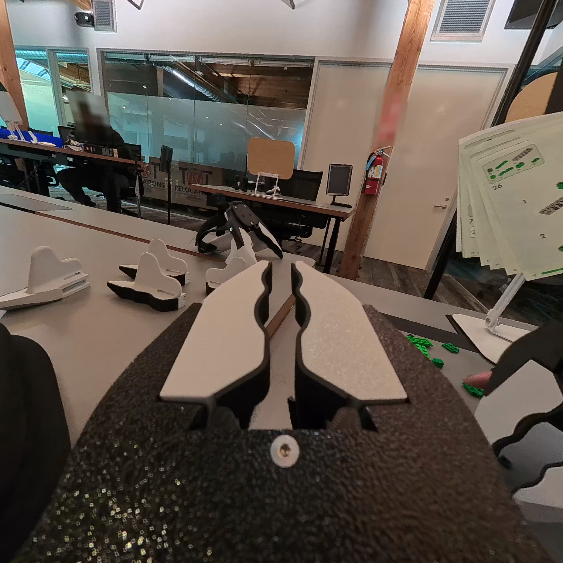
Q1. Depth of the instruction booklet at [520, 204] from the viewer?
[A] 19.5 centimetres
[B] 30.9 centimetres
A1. B

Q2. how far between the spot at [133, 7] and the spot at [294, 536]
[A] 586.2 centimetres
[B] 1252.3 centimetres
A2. A

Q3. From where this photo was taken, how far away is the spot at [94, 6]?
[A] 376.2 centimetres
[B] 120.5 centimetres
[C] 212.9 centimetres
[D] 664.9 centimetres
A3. A

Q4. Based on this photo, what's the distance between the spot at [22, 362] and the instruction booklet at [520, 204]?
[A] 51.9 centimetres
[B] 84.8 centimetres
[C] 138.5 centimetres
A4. A

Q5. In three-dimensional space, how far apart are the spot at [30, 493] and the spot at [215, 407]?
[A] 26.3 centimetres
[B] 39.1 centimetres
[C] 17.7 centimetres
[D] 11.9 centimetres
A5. D

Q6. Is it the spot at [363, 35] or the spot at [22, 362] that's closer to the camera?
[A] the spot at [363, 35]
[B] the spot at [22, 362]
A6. B

